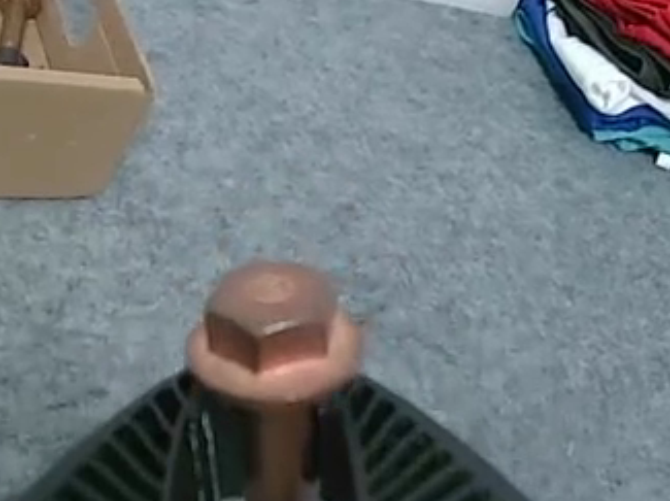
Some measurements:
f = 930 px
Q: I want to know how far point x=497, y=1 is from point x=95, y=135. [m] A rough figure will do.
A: 0.45 metres
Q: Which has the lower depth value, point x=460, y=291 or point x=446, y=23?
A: point x=460, y=291
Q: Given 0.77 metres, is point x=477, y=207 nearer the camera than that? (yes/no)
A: yes
